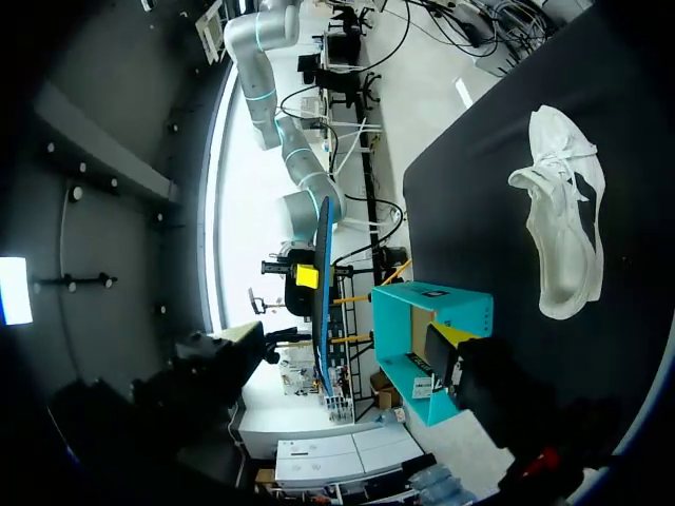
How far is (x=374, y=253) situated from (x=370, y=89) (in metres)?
2.697

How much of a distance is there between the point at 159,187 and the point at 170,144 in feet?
3.264

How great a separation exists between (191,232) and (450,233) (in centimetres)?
329.8

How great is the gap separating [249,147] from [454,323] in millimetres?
3672

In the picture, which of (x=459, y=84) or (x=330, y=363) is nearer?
(x=459, y=84)

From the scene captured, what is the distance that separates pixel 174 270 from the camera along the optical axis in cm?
253.6

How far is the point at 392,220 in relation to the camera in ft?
9.331

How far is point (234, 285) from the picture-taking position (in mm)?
2923

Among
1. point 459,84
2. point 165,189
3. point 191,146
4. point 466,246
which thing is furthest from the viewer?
point 191,146

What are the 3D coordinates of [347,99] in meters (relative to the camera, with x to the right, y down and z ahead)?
(0.029, -2.184, 2.810)

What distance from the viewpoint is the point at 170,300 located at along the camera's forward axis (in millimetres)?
2441

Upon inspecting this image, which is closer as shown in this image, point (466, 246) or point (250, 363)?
point (250, 363)

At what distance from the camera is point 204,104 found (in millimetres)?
2701

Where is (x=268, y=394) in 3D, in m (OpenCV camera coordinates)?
(-1.305, 2.532, 2.966)

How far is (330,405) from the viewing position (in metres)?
2.843

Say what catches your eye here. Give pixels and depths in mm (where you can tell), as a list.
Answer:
- insole [322, 279]: 216 mm
- shoe [564, 237]
- shoebox [393, 325]: 745 mm

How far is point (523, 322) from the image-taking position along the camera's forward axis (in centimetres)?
29.3

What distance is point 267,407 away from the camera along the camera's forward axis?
2.938 m
